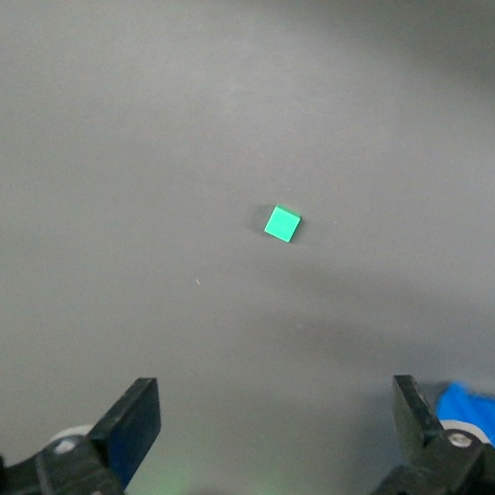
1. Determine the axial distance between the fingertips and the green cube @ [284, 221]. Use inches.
14.4 inches in the pointing direction.
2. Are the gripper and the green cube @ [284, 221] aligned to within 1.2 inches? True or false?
false
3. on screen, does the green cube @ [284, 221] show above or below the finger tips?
In the camera image, the green cube @ [284, 221] is above the finger tips.
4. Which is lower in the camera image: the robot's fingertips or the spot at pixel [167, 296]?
In the camera image, the robot's fingertips appear lower than the spot at pixel [167, 296].
